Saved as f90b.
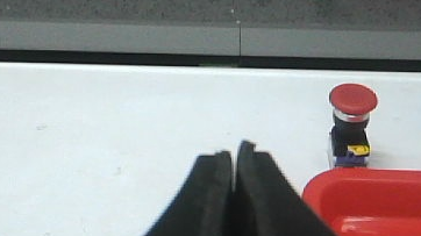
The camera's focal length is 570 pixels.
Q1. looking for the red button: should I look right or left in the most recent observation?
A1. right

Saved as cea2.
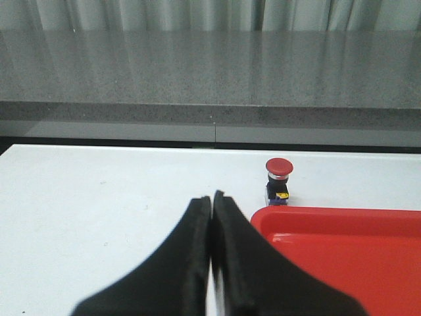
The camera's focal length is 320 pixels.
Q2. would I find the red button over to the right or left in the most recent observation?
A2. right

